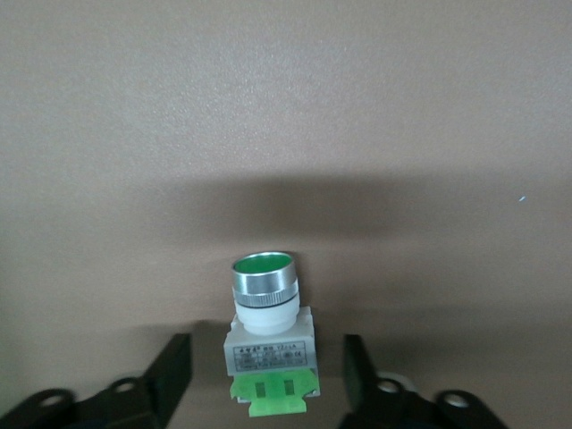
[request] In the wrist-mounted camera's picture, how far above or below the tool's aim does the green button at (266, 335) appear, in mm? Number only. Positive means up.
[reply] +16
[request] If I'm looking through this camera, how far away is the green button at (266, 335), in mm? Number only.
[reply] 142
